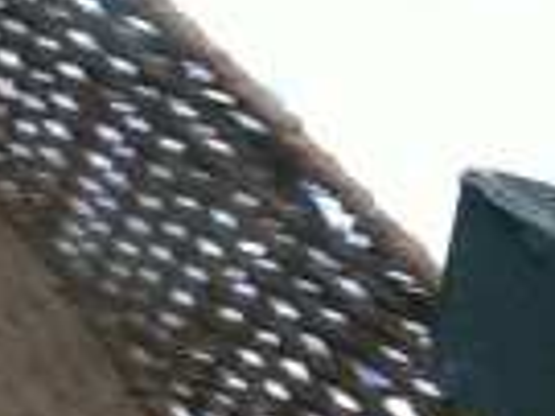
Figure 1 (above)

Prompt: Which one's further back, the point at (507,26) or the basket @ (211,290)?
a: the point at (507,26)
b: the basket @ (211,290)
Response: a

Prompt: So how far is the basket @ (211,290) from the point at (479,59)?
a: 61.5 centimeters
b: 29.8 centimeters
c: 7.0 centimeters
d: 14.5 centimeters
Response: b

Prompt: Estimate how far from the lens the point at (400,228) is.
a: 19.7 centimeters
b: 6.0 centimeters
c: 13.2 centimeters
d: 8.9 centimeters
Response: a

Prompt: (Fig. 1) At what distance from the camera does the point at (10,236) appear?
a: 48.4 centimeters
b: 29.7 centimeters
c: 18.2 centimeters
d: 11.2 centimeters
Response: b

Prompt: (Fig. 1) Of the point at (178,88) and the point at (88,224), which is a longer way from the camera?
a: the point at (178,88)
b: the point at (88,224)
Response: b

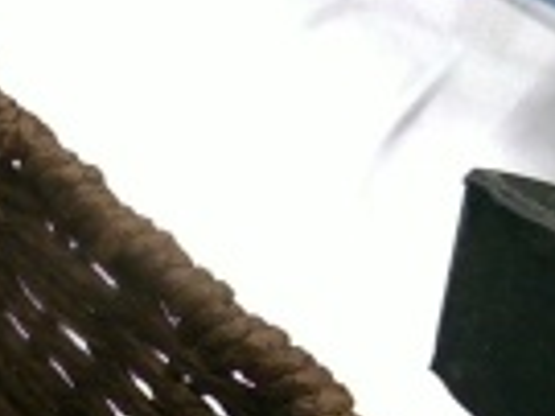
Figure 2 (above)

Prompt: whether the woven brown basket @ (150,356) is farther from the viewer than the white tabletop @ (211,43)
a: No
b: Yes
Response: a

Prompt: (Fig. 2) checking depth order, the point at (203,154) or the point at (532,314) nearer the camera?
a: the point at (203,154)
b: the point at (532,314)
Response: b

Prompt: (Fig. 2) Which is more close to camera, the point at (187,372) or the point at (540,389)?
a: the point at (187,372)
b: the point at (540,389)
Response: b

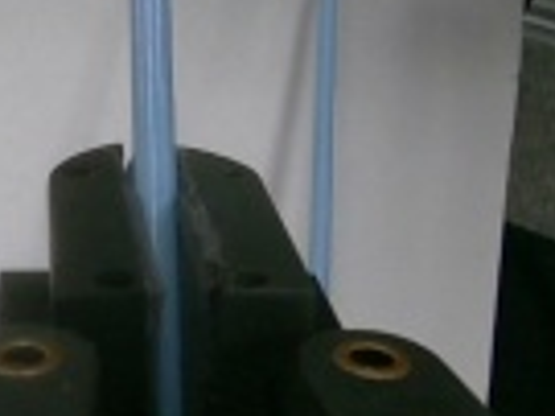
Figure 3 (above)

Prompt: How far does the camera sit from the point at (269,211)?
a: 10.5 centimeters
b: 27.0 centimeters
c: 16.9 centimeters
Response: a

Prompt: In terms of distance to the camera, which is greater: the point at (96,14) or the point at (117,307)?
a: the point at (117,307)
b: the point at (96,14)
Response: b

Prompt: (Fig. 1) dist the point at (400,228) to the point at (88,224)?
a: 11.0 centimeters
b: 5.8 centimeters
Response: a

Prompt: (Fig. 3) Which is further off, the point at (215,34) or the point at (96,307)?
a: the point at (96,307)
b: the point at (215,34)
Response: b

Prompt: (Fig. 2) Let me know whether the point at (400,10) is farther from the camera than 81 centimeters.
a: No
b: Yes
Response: a

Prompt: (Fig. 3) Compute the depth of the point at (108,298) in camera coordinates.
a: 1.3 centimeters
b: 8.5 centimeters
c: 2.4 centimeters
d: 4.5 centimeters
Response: b

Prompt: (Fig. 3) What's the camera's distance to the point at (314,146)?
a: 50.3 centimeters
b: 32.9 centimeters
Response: b

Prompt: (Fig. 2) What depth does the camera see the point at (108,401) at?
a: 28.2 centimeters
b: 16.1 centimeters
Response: b

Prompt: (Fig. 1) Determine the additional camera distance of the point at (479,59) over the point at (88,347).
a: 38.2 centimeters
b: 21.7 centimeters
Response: b

